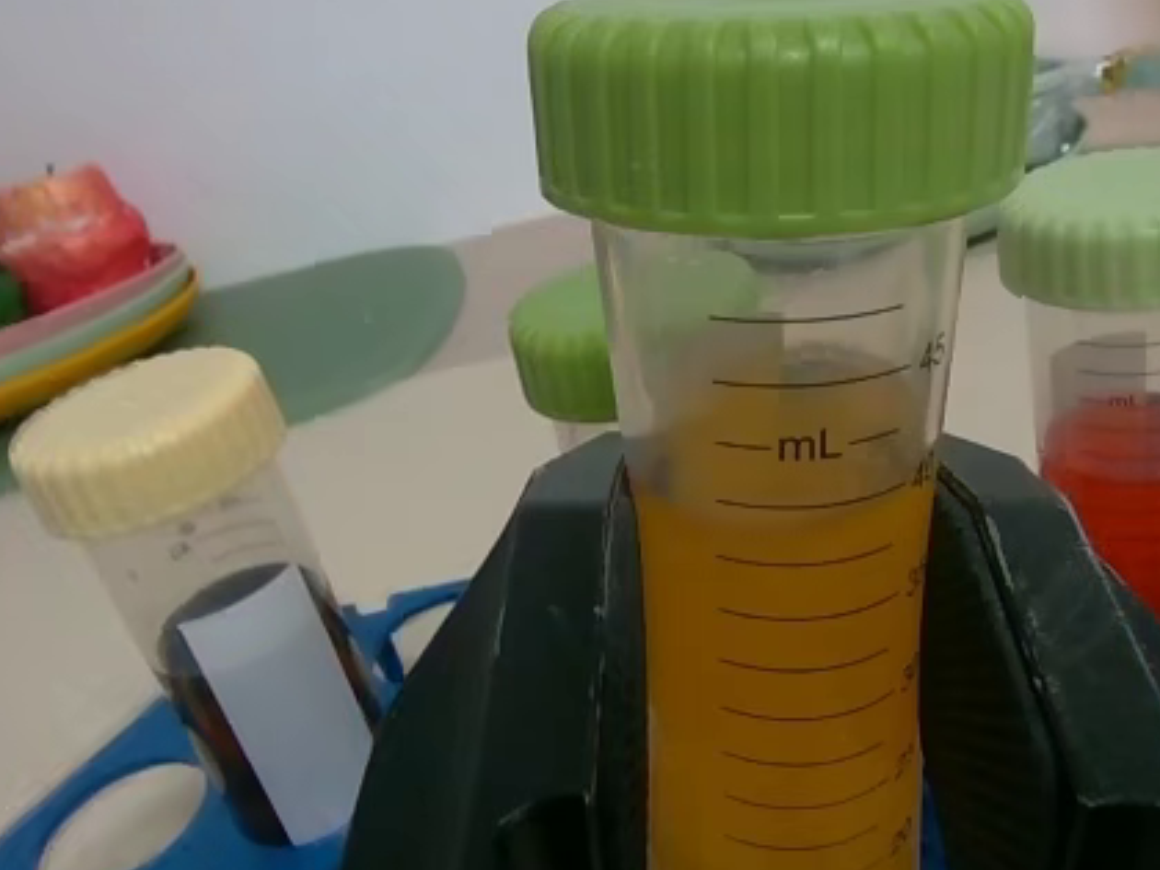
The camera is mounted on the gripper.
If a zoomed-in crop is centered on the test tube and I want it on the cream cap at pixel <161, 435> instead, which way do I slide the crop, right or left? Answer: left
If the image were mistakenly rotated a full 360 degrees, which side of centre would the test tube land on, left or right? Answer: right
